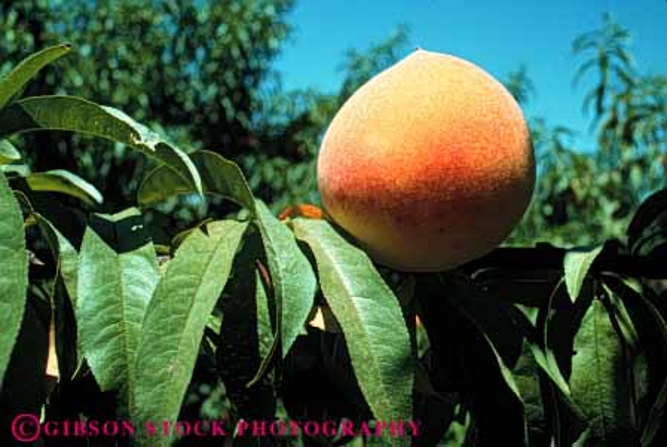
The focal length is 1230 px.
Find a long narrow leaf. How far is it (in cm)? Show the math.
Position in the image: (180, 321)
Opposite edges: (138, 443), (219, 223)
Size in pixels = sqrt((219 - 138)**2 + (443 - 223)**2) = 234 px
True size ~ 7.4 cm
Distance from the camera = focal length * true size / size in pixels = 1230 * 7.4 / 234 = 38.9 cm
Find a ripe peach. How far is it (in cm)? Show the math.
Position in the image: (428, 165)
Opposite edges: (357, 239), (499, 85)
Size in pixels = sqrt((499 - 357)**2 + (239 - 85)**2) = 209 px
True size ~ 7.7 cm
Distance from the camera = focal length * true size / size in pixels = 1230 * 7.7 / 209 = 45.3 cm
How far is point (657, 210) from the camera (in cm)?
52.1
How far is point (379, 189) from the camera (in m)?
0.45
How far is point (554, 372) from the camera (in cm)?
44.5
